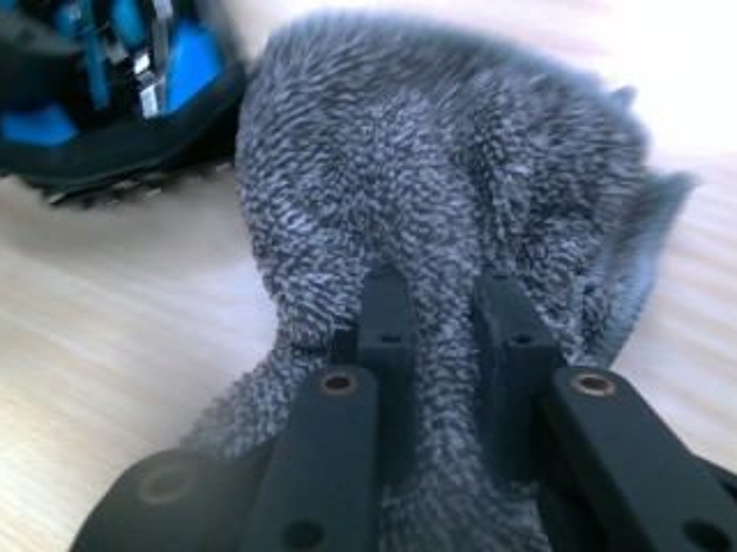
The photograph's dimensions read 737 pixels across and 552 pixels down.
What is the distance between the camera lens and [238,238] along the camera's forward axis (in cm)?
13.5

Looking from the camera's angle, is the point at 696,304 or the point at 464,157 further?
the point at 696,304

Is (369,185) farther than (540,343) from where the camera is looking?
Yes

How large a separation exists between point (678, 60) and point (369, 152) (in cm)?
12.4

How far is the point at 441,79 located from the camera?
0.322ft

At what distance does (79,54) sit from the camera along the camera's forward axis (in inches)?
4.37

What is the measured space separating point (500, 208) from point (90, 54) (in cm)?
10.0

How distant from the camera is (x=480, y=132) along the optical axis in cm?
9.7

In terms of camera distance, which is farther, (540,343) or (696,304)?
(696,304)

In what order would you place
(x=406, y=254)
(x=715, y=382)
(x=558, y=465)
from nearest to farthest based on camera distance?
(x=558, y=465) < (x=406, y=254) < (x=715, y=382)

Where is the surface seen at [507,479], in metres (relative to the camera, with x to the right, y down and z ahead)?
(0.022, 0.033, 0.079)

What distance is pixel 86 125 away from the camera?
4.57 inches

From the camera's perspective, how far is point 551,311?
96 millimetres

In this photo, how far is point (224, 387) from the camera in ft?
0.396

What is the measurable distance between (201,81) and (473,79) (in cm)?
6.1

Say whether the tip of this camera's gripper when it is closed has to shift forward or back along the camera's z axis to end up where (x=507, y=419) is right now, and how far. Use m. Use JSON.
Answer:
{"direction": "back", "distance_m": 0.035}

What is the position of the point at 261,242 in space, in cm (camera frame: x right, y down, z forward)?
(-2.1, -0.7, 9.9)

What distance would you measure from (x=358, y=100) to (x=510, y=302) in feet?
0.160

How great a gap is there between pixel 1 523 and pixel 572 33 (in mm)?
204

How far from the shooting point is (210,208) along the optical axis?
139mm

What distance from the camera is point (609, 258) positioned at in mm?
97

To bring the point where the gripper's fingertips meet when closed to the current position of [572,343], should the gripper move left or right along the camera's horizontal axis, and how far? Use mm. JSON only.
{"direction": "right", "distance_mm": 25}

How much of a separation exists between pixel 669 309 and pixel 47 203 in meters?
0.169

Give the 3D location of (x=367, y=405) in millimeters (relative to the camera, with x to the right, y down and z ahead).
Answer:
(0, 17, 65)

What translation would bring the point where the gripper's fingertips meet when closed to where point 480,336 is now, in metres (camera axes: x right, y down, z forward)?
(0.006, 0.002, -0.026)

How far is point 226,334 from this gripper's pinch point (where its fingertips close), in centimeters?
5.1

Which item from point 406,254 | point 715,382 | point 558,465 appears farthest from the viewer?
point 715,382
